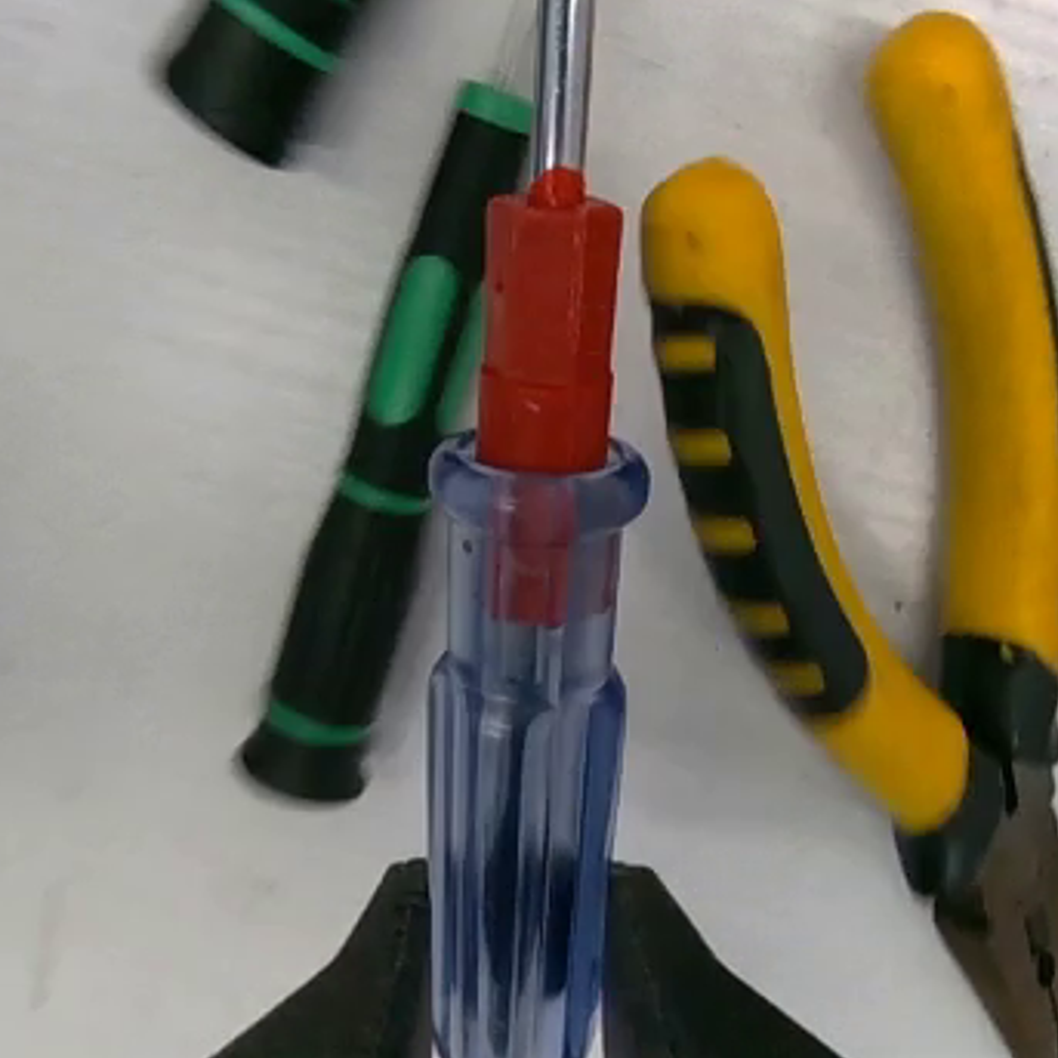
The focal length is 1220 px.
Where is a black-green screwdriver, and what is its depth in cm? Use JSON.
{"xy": [356, 578], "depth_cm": 16.2}
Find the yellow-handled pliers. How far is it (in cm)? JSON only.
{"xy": [960, 760], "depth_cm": 16.1}
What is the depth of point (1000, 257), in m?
0.14
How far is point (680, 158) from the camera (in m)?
0.14
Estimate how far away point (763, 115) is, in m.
0.14
